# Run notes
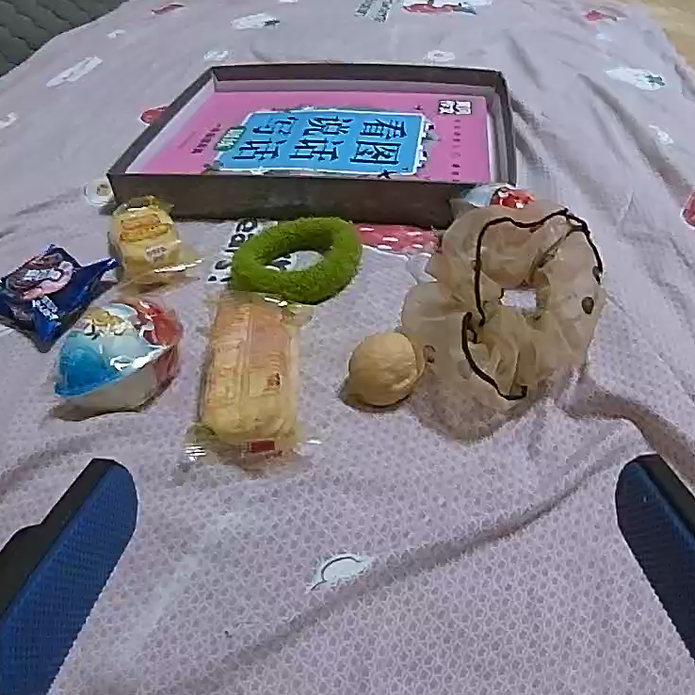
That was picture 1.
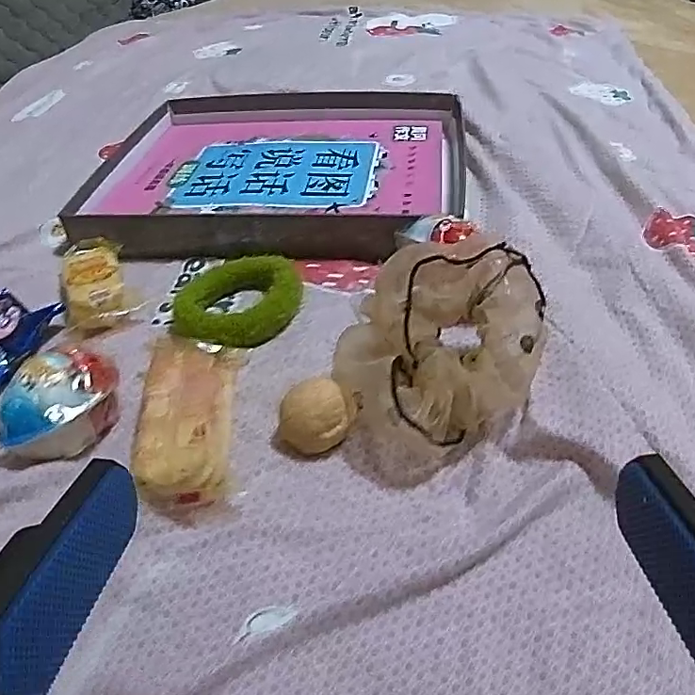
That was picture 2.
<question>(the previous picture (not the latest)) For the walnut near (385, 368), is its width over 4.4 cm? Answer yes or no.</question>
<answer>no</answer>
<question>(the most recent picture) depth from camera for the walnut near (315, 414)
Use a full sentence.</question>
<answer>The range from the camera to the walnut near (315, 414) is 24.3 cm.</answer>
